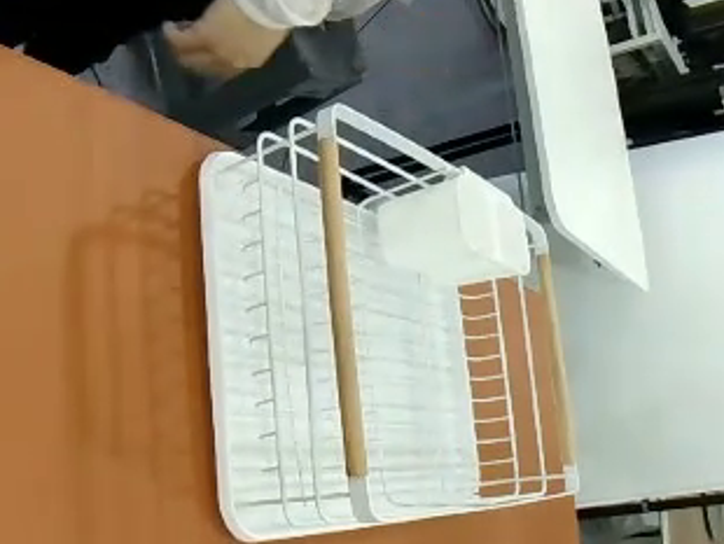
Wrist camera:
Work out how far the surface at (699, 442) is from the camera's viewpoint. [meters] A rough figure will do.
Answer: 1.95 m
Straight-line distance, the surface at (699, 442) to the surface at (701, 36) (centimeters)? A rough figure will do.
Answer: 232 cm
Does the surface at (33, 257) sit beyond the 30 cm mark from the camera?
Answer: yes
